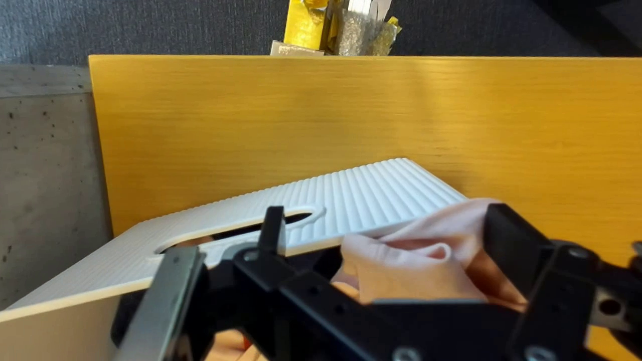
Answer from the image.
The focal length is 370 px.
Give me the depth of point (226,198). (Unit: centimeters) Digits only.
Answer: 35.1
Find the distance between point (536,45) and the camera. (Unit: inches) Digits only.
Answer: 39.9
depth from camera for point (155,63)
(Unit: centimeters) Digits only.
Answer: 32.3
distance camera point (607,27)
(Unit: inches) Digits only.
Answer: 38.8
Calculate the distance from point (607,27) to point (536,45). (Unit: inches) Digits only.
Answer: 7.1
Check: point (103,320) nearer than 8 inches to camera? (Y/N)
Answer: N
